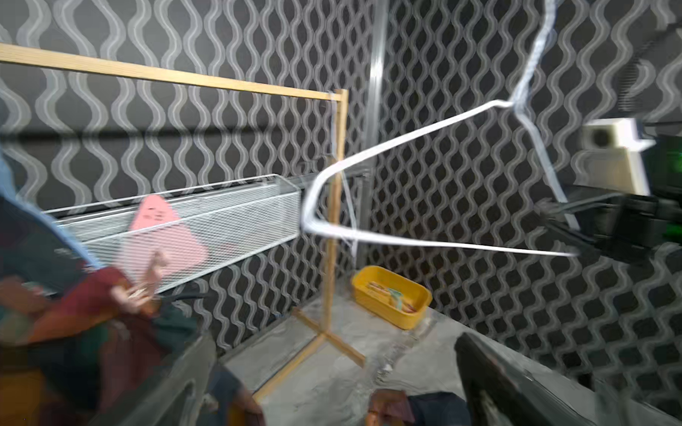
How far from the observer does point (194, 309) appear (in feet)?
1.873

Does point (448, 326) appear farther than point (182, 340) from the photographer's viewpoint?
Yes

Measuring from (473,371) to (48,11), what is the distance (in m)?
0.581

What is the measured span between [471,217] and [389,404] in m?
0.566

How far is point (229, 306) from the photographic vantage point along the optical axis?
645 millimetres

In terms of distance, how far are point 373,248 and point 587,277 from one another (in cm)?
62.8

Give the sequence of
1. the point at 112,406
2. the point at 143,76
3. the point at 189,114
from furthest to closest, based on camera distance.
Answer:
the point at 189,114 → the point at 143,76 → the point at 112,406

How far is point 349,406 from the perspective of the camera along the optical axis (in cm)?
55.7

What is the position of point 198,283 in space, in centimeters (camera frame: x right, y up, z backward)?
(-32.2, -14.8, -56.6)

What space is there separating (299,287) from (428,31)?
84.2cm

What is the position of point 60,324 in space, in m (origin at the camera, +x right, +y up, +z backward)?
(-0.217, -0.081, -0.193)

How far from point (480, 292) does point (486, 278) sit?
52 millimetres

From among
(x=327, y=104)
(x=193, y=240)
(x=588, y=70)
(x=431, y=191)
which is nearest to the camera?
(x=193, y=240)

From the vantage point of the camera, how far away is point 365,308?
2.763 ft

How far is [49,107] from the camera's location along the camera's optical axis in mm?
341

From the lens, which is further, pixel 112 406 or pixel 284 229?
pixel 284 229

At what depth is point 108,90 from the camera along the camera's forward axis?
0.383m

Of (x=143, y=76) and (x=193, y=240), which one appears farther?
(x=193, y=240)

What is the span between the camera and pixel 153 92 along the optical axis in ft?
1.401

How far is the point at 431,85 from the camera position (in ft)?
2.507

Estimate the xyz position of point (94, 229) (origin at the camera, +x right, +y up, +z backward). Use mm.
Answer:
(-363, -22, -364)

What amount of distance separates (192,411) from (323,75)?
0.768 m

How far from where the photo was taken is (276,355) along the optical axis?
65.6 centimetres
